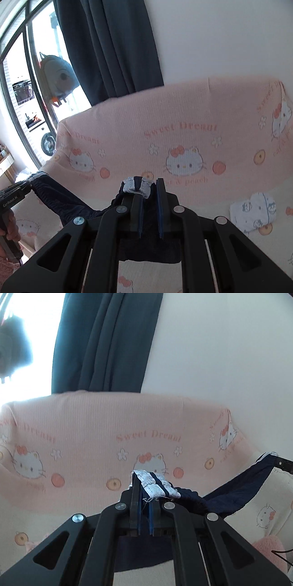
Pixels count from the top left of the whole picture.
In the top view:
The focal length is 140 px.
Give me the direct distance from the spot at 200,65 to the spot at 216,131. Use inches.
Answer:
Around 11.6in.
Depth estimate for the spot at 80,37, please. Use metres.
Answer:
Around 0.497m.
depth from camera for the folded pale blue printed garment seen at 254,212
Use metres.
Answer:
Around 0.326m.
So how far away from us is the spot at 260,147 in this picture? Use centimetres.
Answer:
Around 45.9cm.
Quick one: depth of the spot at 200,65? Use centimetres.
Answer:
Around 48.4cm.
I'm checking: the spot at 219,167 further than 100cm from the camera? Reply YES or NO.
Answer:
NO.
